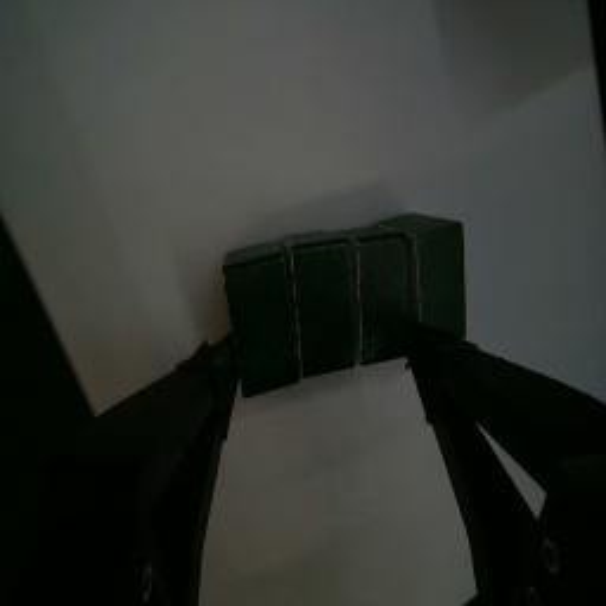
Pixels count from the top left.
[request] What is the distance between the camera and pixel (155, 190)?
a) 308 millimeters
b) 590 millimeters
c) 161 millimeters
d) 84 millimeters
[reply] c)
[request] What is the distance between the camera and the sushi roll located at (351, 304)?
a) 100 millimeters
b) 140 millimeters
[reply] b)
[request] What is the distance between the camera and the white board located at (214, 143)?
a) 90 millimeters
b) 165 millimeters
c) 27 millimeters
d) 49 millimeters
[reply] b)
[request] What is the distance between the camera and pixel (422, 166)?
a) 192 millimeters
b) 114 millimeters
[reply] a)
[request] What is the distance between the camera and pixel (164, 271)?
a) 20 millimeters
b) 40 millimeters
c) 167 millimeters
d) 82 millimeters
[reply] c)
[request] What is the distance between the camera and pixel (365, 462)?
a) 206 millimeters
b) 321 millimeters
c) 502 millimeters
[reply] a)
